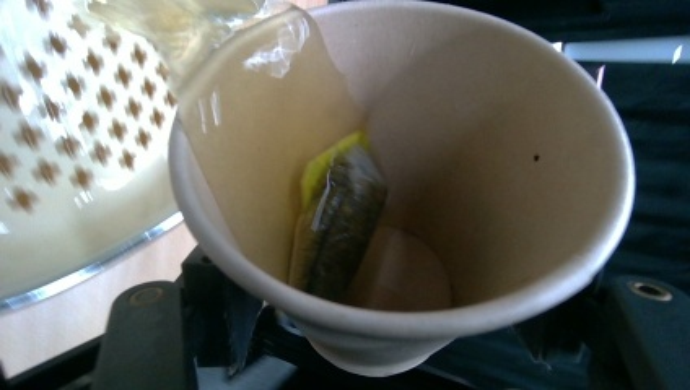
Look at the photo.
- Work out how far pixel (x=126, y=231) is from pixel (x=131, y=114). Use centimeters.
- ~4.9cm
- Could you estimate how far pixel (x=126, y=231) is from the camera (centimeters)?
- ~12.6cm
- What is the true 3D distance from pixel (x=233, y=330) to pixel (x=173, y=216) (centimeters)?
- ~7.9cm
